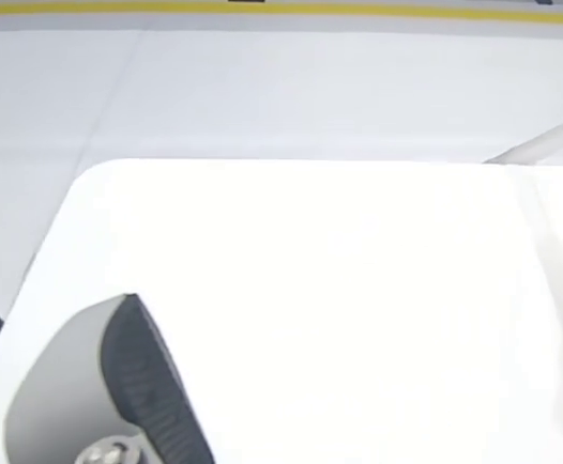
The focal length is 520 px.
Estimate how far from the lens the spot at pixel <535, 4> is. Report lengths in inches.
78.9 inches.
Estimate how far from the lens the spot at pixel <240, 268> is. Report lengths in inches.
13.6 inches.
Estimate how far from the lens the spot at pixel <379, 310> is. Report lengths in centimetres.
30.8 centimetres.
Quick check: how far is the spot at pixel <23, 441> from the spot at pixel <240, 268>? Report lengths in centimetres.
25.5 centimetres.
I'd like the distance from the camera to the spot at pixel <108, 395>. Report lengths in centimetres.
9.2 centimetres.
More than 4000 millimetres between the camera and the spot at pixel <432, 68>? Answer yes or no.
No.
